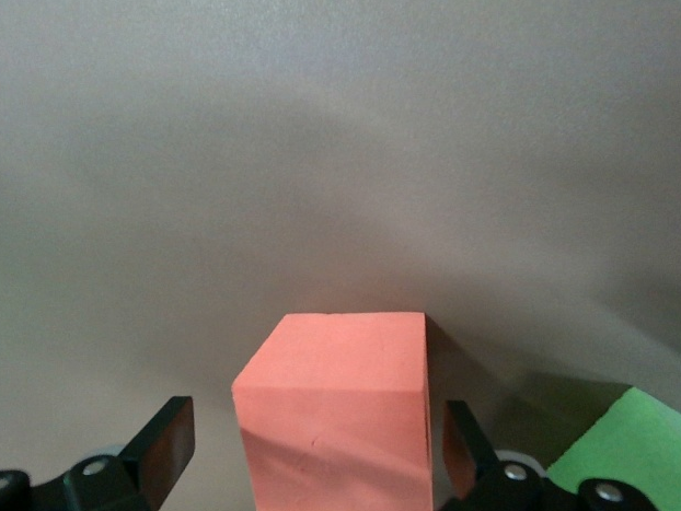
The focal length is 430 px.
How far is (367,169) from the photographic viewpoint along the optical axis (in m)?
0.166

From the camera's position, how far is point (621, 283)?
0.160 m

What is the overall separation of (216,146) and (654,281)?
0.588 feet

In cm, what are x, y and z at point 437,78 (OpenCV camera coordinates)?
(3.5, -6.4, 15.3)

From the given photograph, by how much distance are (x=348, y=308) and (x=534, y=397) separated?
3.48 inches

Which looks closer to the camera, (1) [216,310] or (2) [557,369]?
(2) [557,369]

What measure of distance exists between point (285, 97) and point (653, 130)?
5.21 inches

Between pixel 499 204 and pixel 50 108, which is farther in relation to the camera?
pixel 50 108

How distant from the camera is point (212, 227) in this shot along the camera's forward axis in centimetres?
18.5

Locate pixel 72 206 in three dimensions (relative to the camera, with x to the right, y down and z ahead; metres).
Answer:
(-0.123, -0.023, 0.195)

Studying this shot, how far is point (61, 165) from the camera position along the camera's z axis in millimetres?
191

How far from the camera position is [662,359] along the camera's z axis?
0.538 feet

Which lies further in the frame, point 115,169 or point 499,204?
point 115,169

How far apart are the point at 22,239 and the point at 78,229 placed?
33mm

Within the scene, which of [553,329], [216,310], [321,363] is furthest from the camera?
[216,310]

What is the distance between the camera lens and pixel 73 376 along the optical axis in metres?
0.223

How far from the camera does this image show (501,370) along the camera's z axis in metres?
0.178

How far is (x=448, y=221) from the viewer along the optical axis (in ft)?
0.545

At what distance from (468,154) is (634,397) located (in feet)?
0.388

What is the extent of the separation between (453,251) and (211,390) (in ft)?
0.440

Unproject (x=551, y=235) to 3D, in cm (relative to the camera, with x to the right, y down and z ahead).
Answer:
(8.0, -0.8, 16.0)

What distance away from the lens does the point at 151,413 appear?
0.719 ft

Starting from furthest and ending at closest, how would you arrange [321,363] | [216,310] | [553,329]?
1. [216,310]
2. [553,329]
3. [321,363]
